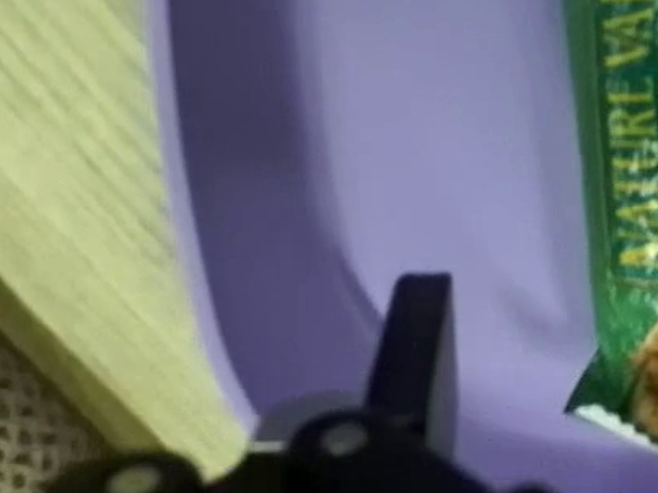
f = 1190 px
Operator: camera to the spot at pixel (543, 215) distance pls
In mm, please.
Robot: 206
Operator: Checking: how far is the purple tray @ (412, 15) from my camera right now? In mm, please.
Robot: 196
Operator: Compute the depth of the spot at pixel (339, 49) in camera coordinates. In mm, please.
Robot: 200
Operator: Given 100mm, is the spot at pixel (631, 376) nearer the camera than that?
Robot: no
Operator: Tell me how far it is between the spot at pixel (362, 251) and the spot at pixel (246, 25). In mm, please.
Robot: 46
